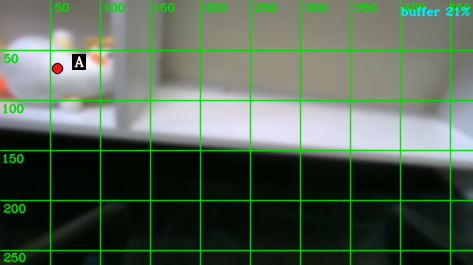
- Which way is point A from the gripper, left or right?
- Pretty sure it's left.
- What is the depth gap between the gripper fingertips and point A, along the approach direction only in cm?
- About 21.0 cm.
